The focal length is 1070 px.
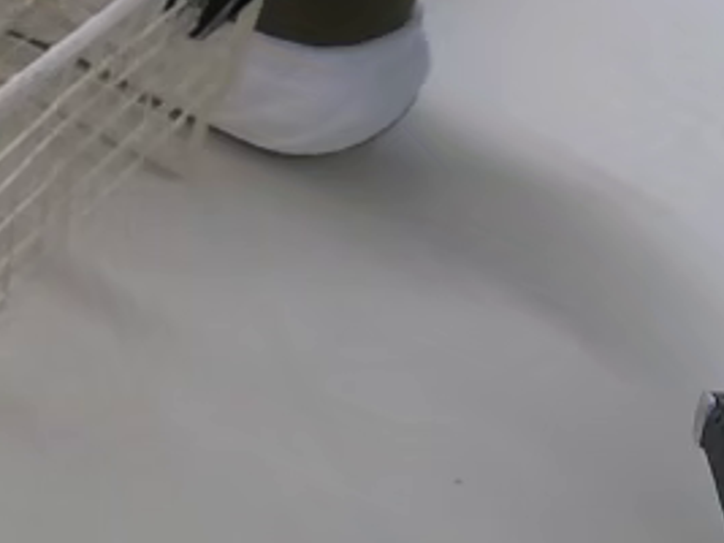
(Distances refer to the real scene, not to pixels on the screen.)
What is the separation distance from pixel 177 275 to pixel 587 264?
15.4cm

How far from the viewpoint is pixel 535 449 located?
326 mm

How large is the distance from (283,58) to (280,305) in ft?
0.268

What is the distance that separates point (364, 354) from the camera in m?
0.327

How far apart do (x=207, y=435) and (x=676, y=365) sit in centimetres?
17.3

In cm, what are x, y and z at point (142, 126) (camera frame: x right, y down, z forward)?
(-7.0, -4.6, 33.8)

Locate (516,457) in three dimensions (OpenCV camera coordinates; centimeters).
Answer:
(4.5, 5.5, 32.2)

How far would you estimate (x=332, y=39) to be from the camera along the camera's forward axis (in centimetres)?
34.9

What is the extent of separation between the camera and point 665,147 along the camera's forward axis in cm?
46.6

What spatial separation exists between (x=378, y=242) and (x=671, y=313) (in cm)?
11.1

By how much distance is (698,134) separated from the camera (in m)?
0.483

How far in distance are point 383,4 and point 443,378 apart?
0.399 ft

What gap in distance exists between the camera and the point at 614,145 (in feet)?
1.491

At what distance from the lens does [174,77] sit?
318 mm

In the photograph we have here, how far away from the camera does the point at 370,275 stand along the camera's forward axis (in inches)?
13.83

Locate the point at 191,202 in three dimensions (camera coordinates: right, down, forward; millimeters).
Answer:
(-55, -23, 345)

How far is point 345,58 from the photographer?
356 millimetres
